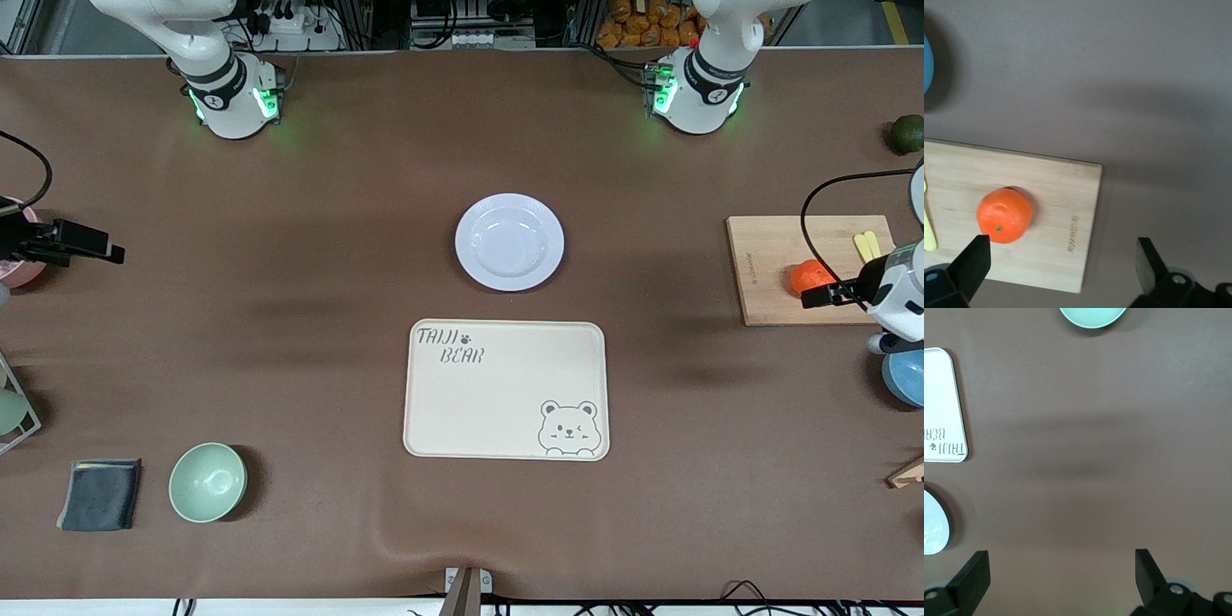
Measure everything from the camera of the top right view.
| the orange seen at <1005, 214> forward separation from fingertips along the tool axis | 15.9 centimetres |
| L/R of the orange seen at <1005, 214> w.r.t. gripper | left |
